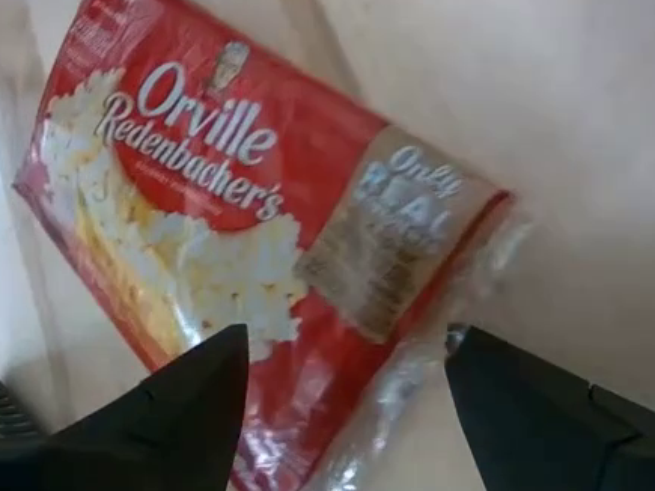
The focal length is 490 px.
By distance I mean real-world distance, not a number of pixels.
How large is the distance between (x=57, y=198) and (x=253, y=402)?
100mm

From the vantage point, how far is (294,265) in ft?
0.367

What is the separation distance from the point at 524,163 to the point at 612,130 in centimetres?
1.6

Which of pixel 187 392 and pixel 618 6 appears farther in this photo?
pixel 618 6

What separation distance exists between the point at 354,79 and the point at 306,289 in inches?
2.23

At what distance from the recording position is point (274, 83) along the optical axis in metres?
0.120

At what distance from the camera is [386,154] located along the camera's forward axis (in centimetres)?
10.6

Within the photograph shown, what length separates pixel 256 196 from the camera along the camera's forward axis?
11.8 cm

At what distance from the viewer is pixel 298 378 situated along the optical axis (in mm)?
110

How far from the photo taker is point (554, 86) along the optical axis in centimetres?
10.1

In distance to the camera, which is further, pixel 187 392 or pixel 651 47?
pixel 651 47

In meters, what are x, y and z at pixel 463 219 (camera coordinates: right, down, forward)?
(0.027, -0.005, 0.098)

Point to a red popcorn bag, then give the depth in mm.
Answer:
(258,238), 117 mm

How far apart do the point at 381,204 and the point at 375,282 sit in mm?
17

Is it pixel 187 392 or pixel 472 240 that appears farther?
pixel 472 240

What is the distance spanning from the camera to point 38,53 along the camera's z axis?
8.56 inches

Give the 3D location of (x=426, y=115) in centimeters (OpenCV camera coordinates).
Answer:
(2.3, -3.0, 11.6)

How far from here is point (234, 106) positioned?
0.407 feet
